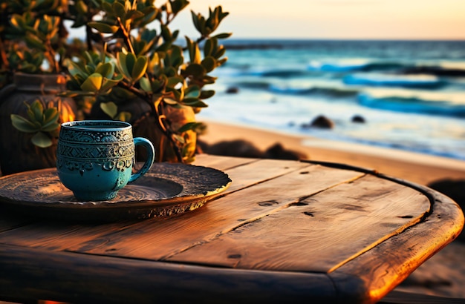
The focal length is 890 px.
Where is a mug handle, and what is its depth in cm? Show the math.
Pixel: (149, 157)
Edges: (137, 179), (147, 139)
Size in the image = √((147 - 137)² + (179 - 139)²) = 41 px
Actual size ≈ 5.1 cm
Depth = focal length × actual size / size in the image = 890 × 5.1 / 41 = 110.7 cm
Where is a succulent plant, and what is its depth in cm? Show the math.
Pixel: (38, 123)
Edges: (24, 104), (56, 136)
Size in the image = √((56 - 24)² + (136 - 104)²) = 45 px
Actual size ≈ 6.5 cm
Depth = focal length × actual size / size in the image = 890 × 6.5 / 45 = 128.6 cm
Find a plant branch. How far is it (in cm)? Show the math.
Pixel: (157, 116)
Edges: (122, 81), (182, 160)
Size in the image = √((182 - 122)² + (160 - 81)²) = 99 px
Actual size ≈ 14.7 cm
Depth = focal length × actual size / size in the image = 890 × 14.7 / 99 = 132.2 cm
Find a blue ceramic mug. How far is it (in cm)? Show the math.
Pixel: (99, 158)
Edges: (56, 163), (154, 151)
Size in the image = √((154 - 56)² + (163 - 151)²) = 99 px
Actual size ≈ 11.6 cm
Depth = focal length × actual size / size in the image = 890 × 11.6 / 99 = 104.3 cm
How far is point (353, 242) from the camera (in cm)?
99.7
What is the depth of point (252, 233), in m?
1.017
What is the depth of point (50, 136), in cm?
129.0
